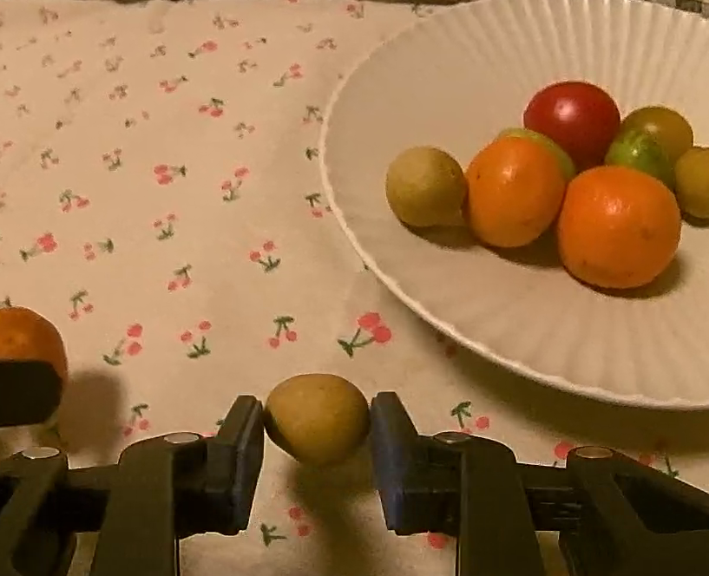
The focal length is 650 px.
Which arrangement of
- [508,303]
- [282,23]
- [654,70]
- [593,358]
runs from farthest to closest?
[282,23], [654,70], [508,303], [593,358]

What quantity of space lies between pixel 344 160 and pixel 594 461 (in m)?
0.147

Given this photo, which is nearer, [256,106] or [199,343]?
[199,343]

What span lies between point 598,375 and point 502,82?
0.499 ft

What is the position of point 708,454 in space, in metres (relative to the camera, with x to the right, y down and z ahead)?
(0.107, 0.051, 0.170)

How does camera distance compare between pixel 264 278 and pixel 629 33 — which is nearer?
pixel 264 278

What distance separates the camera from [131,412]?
0.202 m

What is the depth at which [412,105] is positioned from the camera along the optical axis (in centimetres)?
24.5

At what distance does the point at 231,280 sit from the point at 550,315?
112 mm

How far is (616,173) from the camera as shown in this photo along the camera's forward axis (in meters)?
0.189

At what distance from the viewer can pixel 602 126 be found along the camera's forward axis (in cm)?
22.5

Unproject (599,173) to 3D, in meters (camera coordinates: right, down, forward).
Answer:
(0.078, -0.036, 0.193)

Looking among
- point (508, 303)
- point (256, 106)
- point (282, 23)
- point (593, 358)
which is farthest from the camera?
point (282, 23)

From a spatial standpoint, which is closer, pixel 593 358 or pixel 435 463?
pixel 435 463

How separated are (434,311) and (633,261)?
0.222 ft

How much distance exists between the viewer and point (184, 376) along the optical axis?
208 mm

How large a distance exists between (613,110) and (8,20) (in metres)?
0.418

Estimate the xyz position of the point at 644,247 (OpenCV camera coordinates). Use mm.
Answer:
(88, -11, 182)

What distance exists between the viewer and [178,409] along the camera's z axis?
7.88 inches

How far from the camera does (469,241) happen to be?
209 mm

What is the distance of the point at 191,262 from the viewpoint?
0.790ft

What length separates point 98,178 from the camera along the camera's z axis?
0.285 meters

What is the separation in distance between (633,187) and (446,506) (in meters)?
0.131
